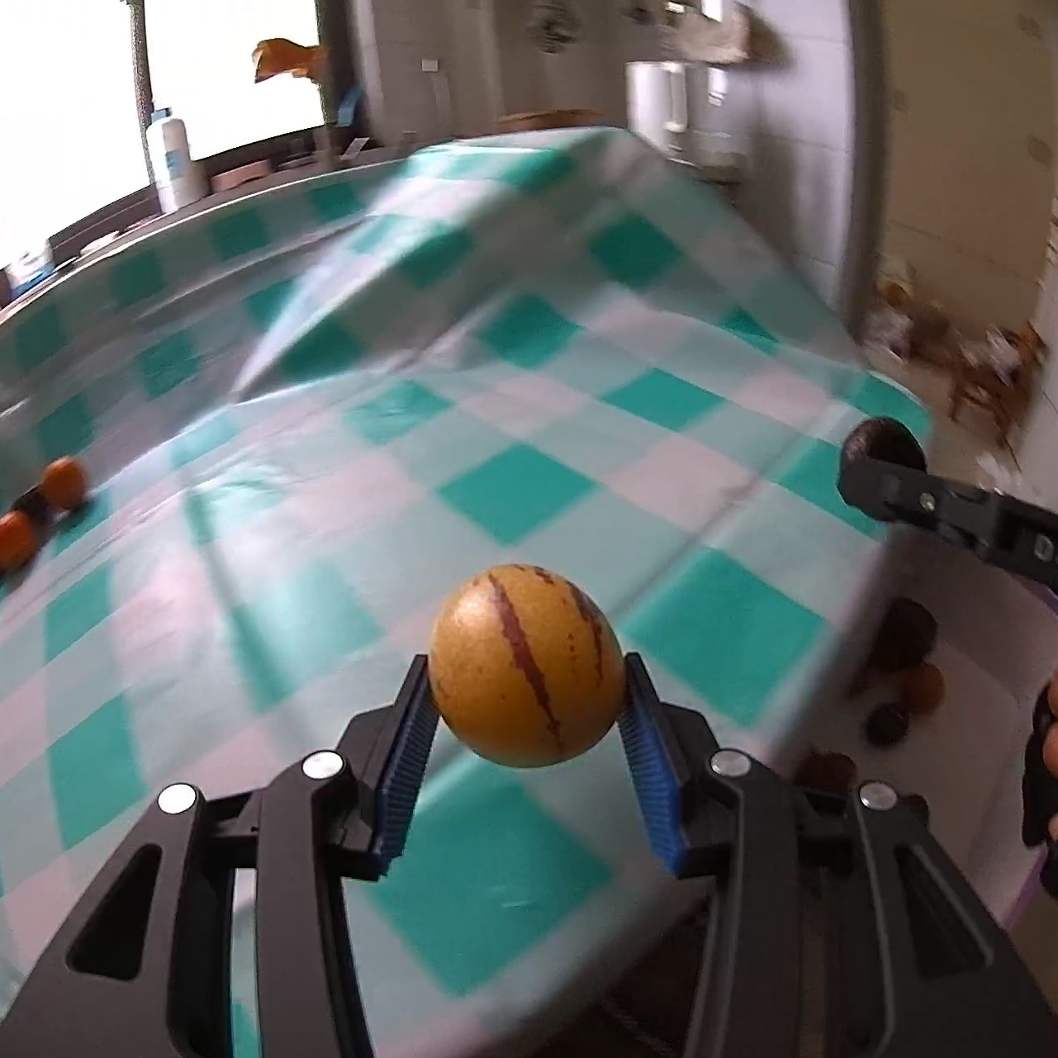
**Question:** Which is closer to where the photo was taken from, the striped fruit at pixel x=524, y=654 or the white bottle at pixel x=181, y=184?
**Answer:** Should be the striped fruit.

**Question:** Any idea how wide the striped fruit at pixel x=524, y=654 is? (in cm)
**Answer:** Around 4.0 centimetres across.

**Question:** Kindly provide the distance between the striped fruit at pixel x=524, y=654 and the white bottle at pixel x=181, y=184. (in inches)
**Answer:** 46.0 inches or so.

